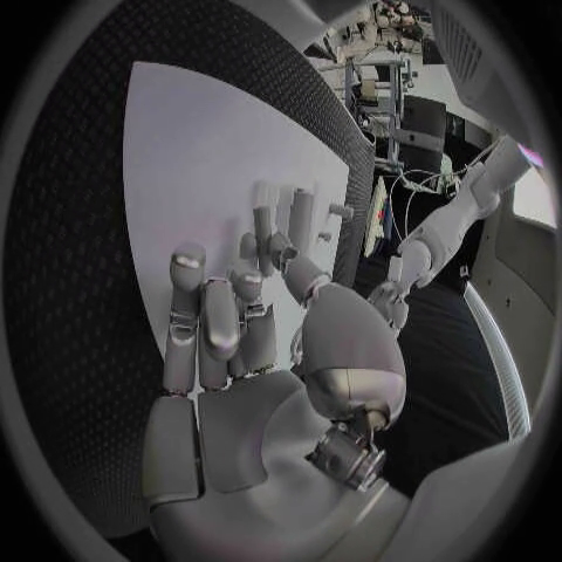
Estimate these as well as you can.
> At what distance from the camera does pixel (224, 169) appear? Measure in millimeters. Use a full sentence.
Relative to the camera, pixel (224, 169) sits at a depth of 112 mm.
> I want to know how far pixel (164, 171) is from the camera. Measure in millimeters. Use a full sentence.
Measured from the camera, pixel (164, 171) is 80 mm away.
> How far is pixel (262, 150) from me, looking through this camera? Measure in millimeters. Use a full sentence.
Relative to the camera, pixel (262, 150) sits at a depth of 133 mm.
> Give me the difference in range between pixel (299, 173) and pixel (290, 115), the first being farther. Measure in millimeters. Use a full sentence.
The additional distance from the camera to pixel (299, 173), beyond pixel (290, 115), is 39 mm.
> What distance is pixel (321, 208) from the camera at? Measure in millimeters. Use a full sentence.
In this image, the depth of pixel (321, 208) is roughly 244 mm.
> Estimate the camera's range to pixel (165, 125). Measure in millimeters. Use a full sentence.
The camera is separated from pixel (165, 125) by 69 mm.
